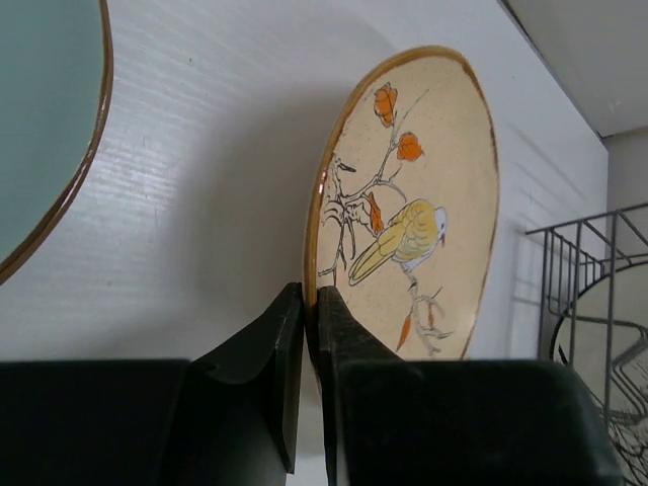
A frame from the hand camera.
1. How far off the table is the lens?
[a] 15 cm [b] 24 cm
a
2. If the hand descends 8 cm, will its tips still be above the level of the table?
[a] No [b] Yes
a
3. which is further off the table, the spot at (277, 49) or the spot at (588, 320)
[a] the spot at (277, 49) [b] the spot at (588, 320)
b
